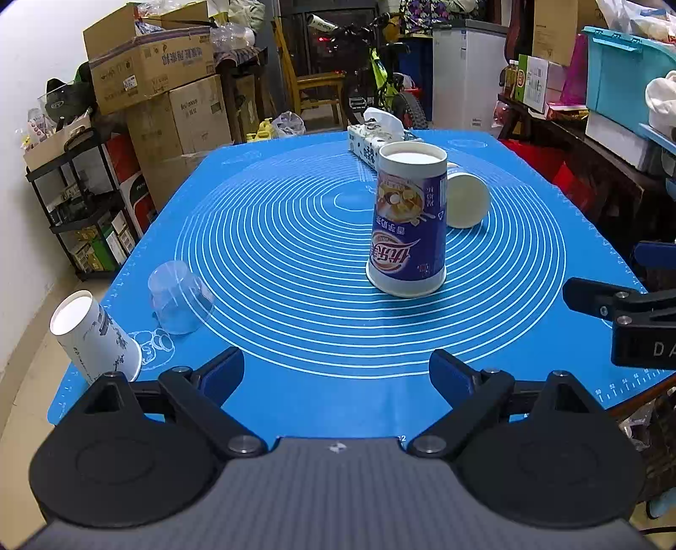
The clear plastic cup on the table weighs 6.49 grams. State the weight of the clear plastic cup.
The clear plastic cup weighs 6.49 grams.

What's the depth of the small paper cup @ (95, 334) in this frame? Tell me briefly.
19.1 cm or so.

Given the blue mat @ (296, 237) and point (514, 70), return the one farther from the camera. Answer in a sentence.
Point (514, 70) is deeper.

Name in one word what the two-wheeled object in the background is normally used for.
Riding

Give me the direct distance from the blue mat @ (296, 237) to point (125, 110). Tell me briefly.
Around 102.3 cm.

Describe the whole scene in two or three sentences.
A table covered with a blue mat printed with white curved lines holds a purple and white container, a clear plastic cup, white cups and a tissue pack. A black gripper reaches in from the bottom of the view. The cluttered room behind has stacked cardboard boxes, a bicycle and a wooden chair.

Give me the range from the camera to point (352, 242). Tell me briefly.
Approximately 35.3 cm.

